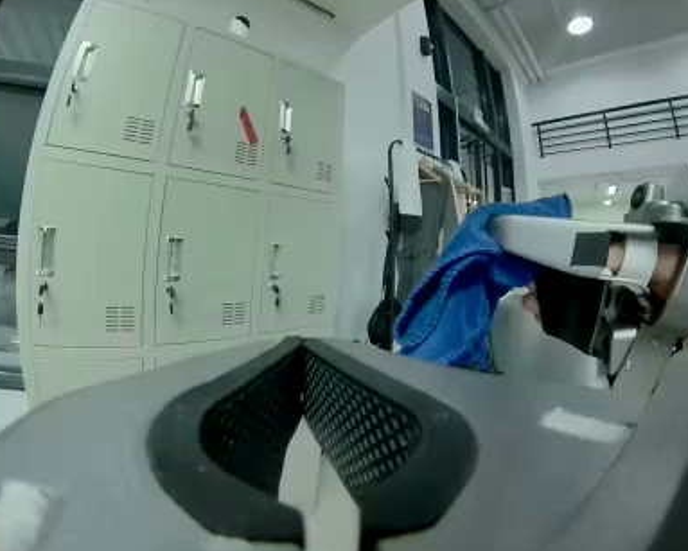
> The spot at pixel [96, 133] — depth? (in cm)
That's 37.8 centimeters.
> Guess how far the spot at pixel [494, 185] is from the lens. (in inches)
It's about 174.6 inches away.
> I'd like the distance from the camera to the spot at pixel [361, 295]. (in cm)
The depth is 168.2 centimeters.
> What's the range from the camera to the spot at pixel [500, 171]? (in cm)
It's about 448.3 centimeters away.
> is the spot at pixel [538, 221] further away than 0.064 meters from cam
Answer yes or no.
Yes
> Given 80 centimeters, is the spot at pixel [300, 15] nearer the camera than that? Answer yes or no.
No
